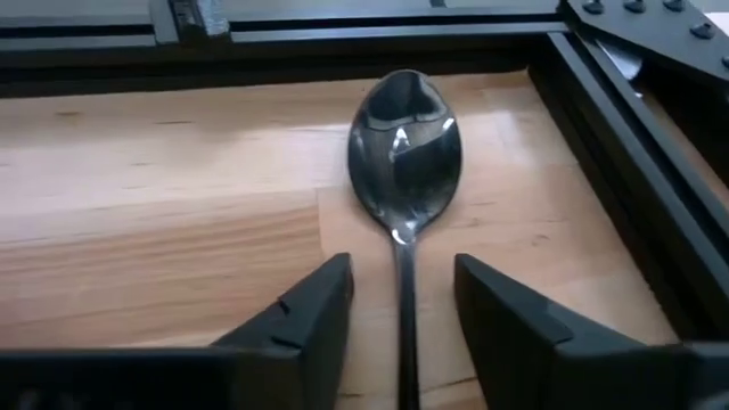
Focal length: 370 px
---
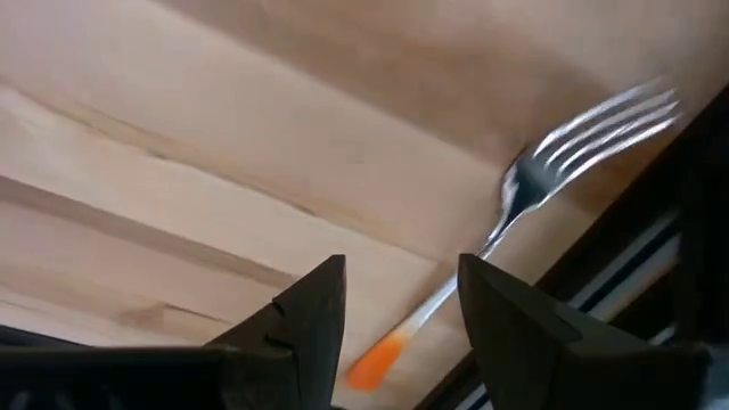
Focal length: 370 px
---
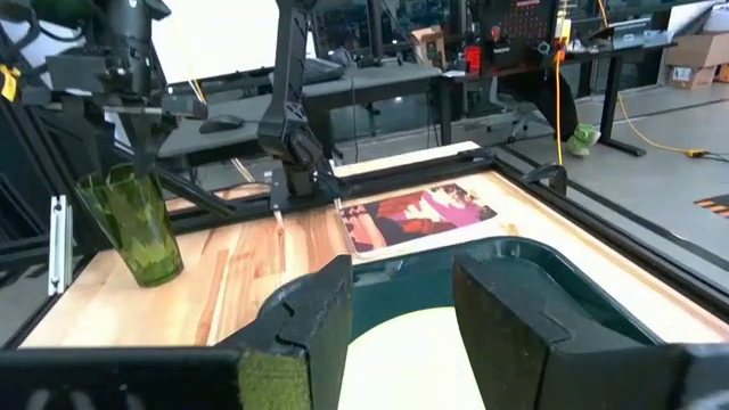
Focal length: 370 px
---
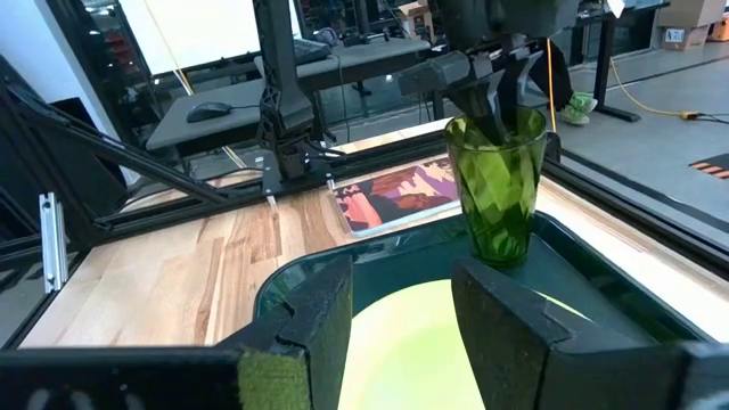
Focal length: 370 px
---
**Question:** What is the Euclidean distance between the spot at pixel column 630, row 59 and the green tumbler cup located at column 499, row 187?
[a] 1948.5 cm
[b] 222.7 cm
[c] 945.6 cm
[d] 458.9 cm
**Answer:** d

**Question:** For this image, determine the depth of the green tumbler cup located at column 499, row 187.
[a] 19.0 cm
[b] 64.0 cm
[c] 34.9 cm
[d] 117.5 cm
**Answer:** c

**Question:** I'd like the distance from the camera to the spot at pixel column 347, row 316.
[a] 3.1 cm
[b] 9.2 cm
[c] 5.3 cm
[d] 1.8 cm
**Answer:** b

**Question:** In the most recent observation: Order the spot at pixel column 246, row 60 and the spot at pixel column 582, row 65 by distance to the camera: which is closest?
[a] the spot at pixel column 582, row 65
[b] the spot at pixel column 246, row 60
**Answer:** b

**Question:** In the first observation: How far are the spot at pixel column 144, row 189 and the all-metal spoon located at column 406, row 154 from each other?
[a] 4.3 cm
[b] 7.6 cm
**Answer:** b

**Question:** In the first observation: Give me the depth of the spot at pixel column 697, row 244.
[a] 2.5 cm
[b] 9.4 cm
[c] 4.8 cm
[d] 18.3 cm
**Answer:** b

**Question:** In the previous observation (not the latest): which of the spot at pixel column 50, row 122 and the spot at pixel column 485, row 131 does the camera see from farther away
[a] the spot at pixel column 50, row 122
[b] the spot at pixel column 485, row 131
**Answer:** b

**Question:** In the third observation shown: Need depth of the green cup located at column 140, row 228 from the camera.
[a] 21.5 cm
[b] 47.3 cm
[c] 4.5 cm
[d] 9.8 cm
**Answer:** b

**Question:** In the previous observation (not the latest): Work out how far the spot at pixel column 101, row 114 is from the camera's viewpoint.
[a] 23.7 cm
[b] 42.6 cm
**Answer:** b

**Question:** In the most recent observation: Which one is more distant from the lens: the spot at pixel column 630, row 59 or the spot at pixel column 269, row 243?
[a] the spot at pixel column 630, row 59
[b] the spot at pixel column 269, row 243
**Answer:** a

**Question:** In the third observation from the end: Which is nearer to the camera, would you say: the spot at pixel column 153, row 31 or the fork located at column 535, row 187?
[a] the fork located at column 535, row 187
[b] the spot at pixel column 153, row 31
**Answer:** b

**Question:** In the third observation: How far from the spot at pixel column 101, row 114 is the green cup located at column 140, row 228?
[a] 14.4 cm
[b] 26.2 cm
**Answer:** a

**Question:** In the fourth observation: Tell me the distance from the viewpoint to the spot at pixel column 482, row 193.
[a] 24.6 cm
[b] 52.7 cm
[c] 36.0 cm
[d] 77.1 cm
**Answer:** c

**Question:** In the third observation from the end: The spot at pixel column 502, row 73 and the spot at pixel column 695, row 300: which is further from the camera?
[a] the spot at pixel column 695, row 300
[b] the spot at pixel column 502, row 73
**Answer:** a

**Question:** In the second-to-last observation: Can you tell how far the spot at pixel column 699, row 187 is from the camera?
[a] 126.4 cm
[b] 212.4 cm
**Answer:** b

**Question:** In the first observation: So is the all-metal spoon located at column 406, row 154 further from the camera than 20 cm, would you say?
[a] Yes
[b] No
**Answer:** b

